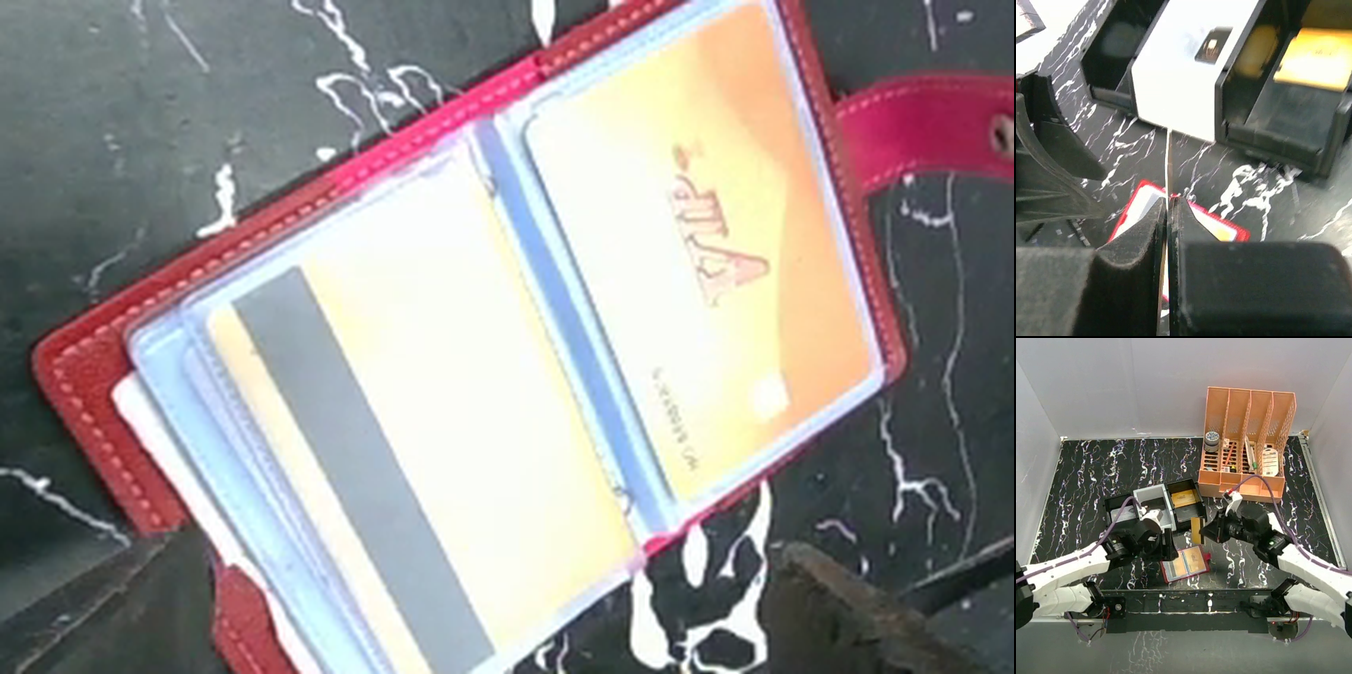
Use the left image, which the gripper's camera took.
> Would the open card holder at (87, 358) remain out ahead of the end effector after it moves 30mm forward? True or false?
True
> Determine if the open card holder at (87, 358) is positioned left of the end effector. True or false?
True
